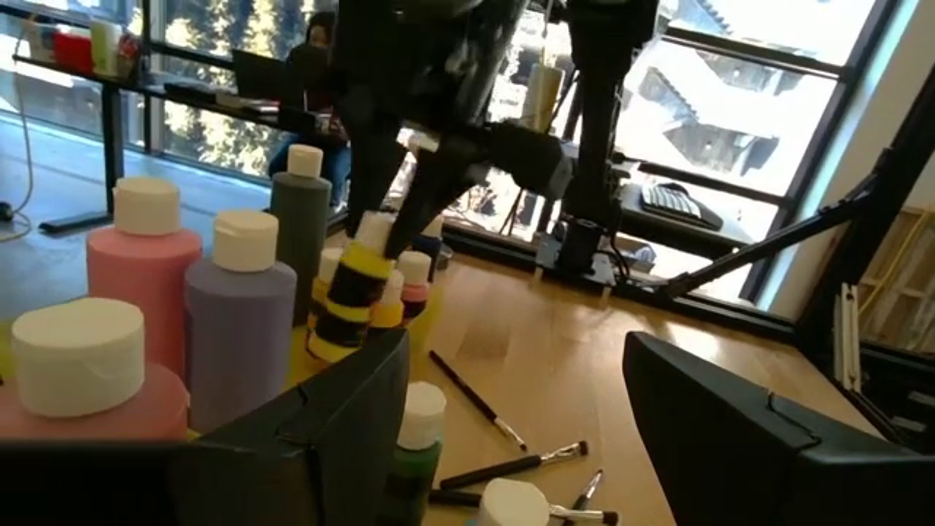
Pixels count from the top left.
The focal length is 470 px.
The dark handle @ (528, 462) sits 0.342 m from the camera.
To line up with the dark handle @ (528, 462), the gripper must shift right.
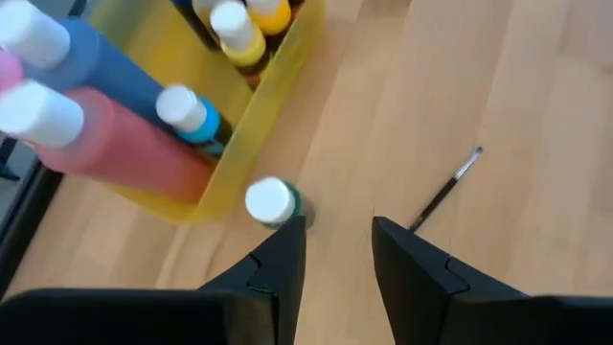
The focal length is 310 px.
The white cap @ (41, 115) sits 0.142 m from the camera.
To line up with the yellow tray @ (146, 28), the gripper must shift left.
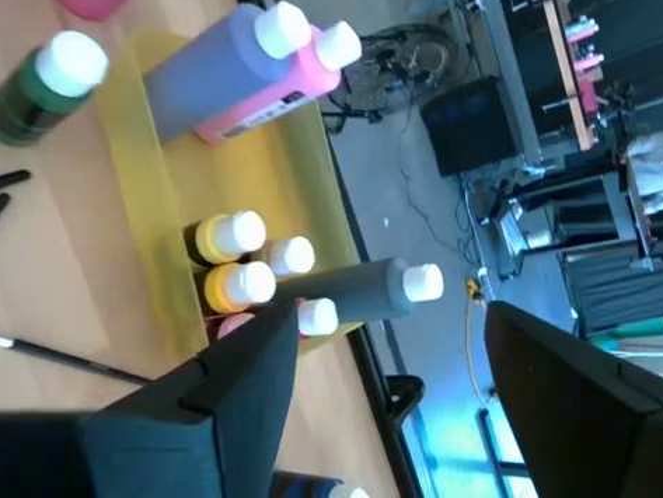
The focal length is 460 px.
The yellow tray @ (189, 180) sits 0.387 m from the camera.
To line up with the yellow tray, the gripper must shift left.
